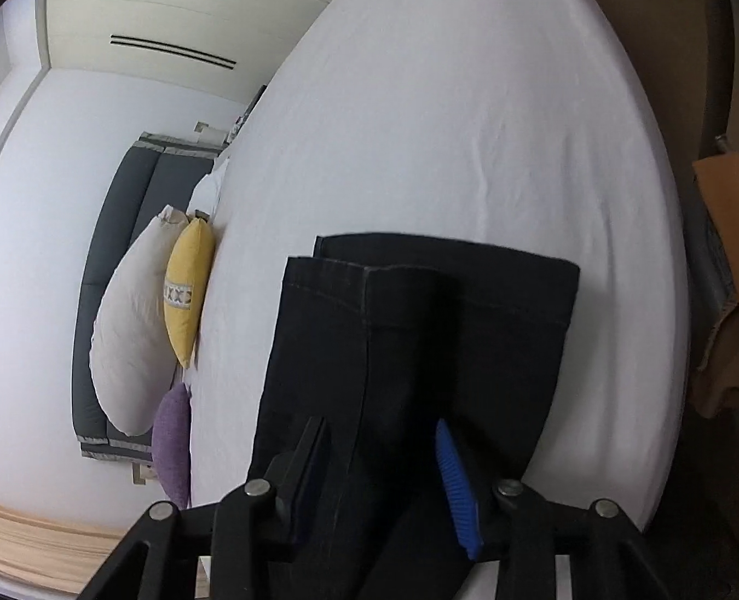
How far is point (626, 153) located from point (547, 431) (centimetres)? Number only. 11.7
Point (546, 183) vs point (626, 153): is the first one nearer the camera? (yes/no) No
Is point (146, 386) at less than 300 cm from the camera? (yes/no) Yes
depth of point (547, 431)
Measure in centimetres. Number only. 10.4
